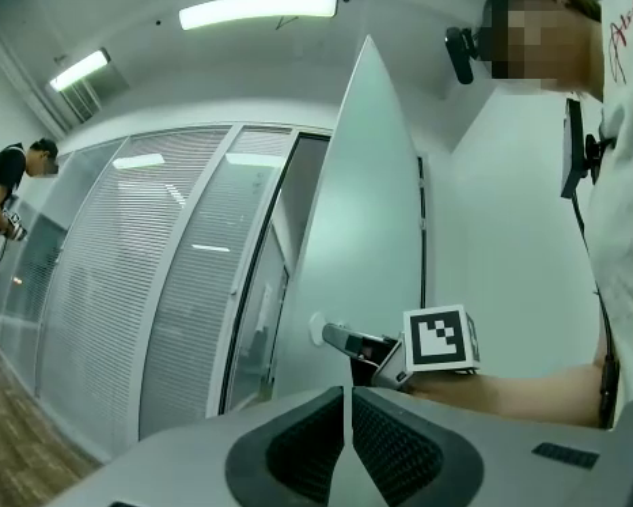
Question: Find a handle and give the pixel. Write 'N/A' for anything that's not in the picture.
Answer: (x=351, y=341)

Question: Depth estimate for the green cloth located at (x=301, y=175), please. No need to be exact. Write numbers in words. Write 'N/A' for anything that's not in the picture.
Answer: N/A

